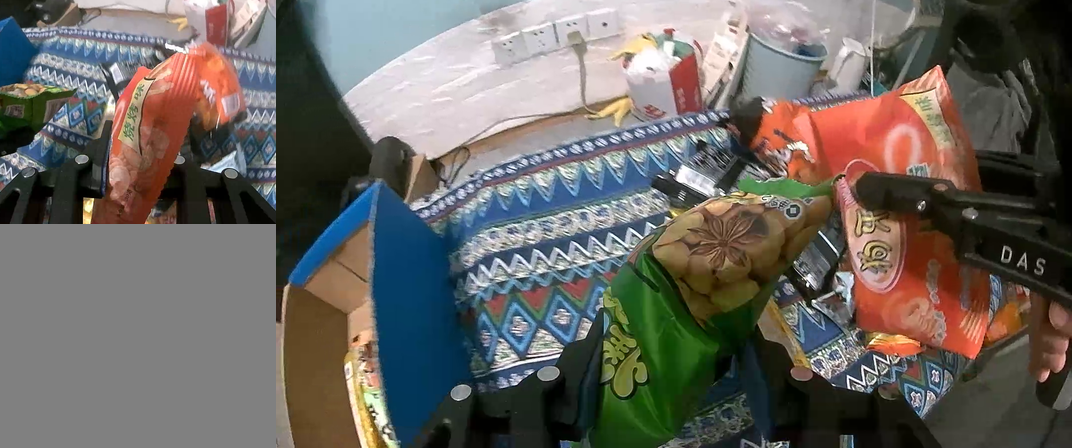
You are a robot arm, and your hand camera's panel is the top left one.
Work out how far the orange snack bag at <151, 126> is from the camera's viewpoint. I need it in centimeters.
I'd estimate 7.3cm.

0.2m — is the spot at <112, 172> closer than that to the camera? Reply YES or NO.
YES.

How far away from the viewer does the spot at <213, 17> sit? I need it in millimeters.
Its depth is about 535mm.

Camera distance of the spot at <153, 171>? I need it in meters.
Roughly 0.072m from the viewpoint.

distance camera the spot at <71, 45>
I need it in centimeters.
32.7cm or so.

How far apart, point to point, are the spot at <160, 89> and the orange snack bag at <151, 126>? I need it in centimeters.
I'd say 1.6cm.

